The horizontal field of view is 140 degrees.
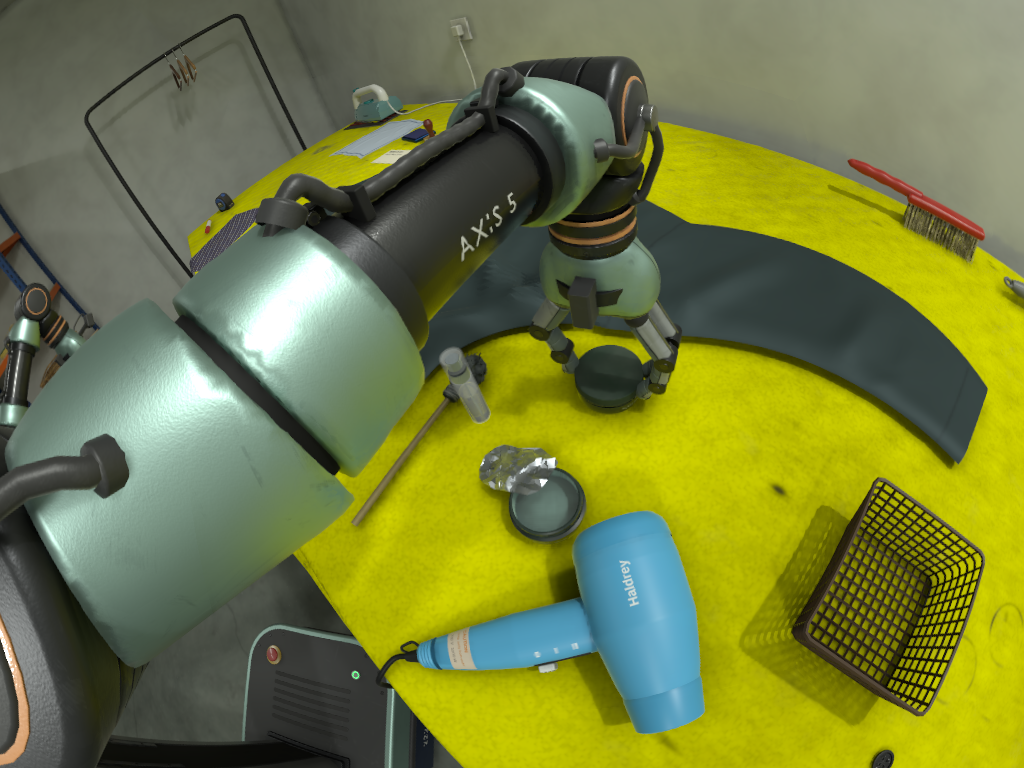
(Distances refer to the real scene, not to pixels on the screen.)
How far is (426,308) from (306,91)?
2.869 metres

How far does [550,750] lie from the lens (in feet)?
0.735

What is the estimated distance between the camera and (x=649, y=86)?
806 millimetres

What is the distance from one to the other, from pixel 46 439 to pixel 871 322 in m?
0.578

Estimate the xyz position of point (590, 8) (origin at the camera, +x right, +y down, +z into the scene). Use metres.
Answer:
(0.192, -0.920, 0.722)

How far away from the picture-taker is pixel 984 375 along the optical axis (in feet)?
0.912

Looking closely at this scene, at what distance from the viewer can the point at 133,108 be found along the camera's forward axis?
1252 millimetres

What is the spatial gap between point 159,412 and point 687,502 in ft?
1.145

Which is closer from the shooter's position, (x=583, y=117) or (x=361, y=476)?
(x=583, y=117)

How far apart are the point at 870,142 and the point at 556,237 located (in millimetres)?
812

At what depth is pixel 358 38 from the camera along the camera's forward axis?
137.0 centimetres

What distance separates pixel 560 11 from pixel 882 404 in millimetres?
1121

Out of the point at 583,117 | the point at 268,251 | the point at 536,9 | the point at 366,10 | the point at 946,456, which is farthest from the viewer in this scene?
the point at 366,10

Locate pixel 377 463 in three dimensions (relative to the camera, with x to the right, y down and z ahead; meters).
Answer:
(-0.139, 0.082, 0.412)

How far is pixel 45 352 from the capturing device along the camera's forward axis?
141.0 centimetres

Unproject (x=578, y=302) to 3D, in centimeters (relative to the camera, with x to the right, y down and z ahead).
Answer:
(4.2, -5.2, 26.2)

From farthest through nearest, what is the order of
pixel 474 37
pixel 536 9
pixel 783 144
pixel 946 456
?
1. pixel 474 37
2. pixel 536 9
3. pixel 783 144
4. pixel 946 456

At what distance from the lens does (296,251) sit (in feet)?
0.268

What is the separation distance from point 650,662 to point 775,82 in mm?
979

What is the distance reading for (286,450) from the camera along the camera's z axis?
73 mm

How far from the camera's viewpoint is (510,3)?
0.840m

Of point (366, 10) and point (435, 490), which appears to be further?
point (366, 10)

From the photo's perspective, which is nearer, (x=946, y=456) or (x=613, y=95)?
(x=613, y=95)
